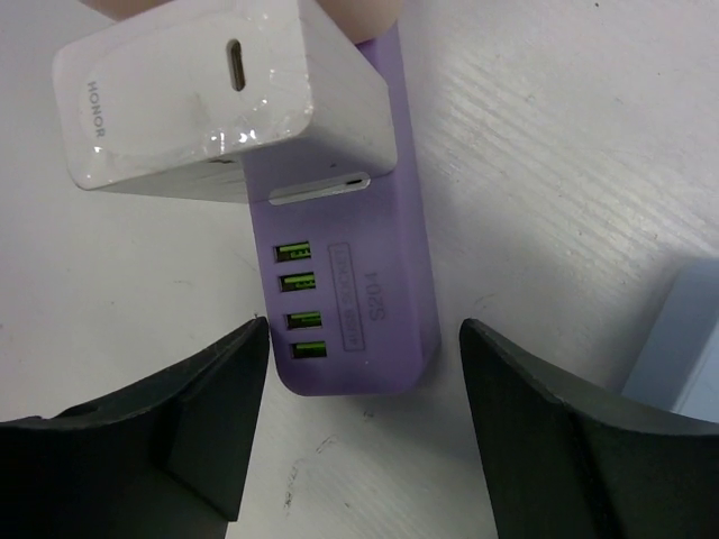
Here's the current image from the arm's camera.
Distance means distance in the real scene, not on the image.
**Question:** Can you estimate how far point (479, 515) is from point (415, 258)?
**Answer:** about 0.100 metres

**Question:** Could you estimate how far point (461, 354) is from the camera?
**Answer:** about 0.151 metres

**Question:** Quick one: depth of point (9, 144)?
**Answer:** about 0.206 metres

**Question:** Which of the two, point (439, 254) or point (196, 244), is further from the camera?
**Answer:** point (196, 244)

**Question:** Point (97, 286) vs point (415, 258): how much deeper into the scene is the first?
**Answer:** about 0.072 metres

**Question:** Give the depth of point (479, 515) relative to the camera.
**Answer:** about 0.158 metres

